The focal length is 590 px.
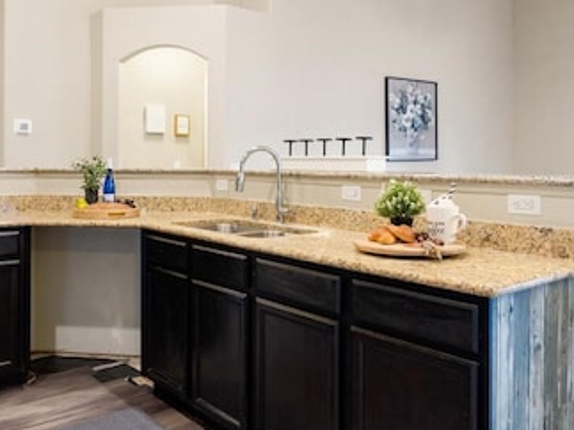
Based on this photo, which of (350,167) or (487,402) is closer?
(487,402)

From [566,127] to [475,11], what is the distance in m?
1.77

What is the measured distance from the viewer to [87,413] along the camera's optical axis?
2.98 metres

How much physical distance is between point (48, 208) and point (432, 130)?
13.2 feet

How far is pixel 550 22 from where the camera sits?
7.05 meters

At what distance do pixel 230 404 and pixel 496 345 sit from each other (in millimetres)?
1313

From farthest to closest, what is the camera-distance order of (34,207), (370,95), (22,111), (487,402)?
1. (370,95)
2. (22,111)
3. (34,207)
4. (487,402)

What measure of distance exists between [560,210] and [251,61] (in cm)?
299

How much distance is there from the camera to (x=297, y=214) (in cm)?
317

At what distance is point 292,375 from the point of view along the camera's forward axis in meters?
2.29

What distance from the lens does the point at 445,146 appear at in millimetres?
6430

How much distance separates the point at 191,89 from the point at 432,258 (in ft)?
14.3

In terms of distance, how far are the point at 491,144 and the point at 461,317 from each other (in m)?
5.79

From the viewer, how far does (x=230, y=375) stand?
8.53ft

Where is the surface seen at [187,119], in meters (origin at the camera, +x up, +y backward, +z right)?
(0.96, -5.79, -1.01)

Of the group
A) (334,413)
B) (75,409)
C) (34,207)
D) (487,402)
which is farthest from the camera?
(34,207)

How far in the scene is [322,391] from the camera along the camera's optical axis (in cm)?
216

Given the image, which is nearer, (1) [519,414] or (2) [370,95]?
(1) [519,414]

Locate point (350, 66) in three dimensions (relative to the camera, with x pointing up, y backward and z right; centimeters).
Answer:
(137, -537, 58)

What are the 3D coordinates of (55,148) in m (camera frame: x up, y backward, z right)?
(0.55, -4.71, -1.91)

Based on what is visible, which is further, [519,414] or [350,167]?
[350,167]

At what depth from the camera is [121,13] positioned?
4484 millimetres

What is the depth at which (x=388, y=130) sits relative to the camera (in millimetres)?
5721
